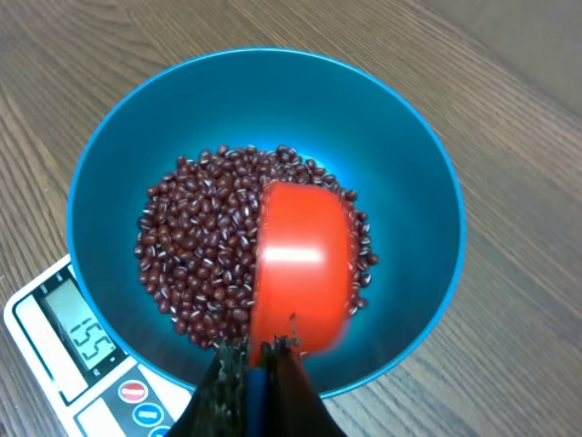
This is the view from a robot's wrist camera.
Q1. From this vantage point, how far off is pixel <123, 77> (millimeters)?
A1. Around 316 millimeters.

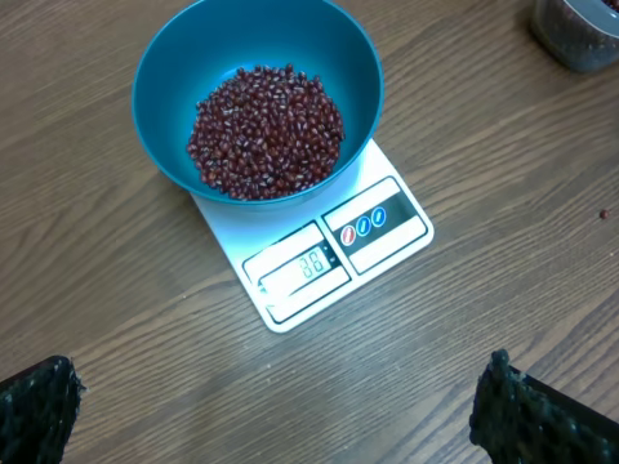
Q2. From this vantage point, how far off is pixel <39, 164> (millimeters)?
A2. Around 371 millimeters.

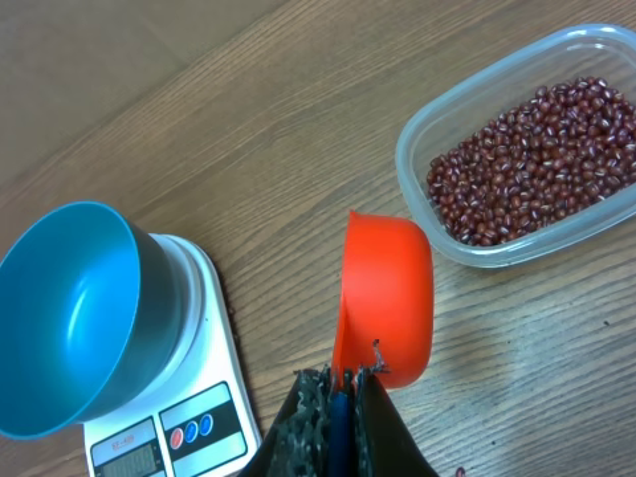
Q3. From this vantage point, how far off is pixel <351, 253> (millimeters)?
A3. Around 128 millimeters.

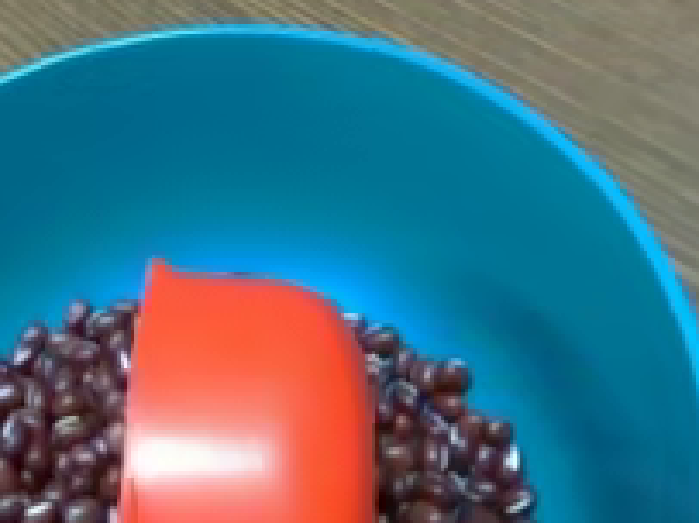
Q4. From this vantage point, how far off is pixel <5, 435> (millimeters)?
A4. Around 218 millimeters.

